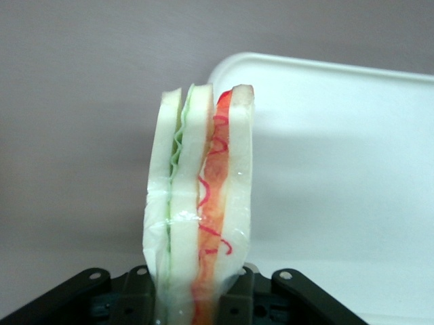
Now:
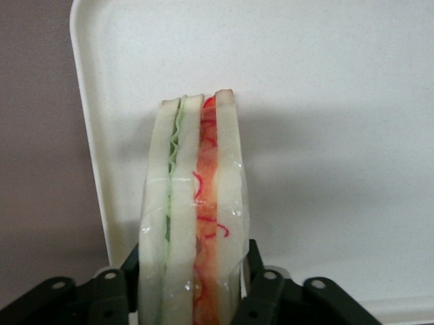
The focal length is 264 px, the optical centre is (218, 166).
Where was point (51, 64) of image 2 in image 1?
hidden
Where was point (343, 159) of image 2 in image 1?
[378, 200]
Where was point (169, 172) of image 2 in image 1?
moved
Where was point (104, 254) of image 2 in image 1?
hidden
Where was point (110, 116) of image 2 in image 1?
hidden
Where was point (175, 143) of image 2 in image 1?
moved
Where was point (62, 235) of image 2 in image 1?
hidden
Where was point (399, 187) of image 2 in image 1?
[418, 227]
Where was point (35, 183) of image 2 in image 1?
hidden
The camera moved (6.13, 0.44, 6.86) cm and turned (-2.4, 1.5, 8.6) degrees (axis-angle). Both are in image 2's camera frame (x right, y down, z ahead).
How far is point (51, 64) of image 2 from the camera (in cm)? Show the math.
Match in image 1: hidden, so can't triangulate
Depth by eye ≈ 15.9 cm
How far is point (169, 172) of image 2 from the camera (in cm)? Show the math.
Match in image 1: it moved, so can't triangulate
Depth by eye ≈ 12.6 cm
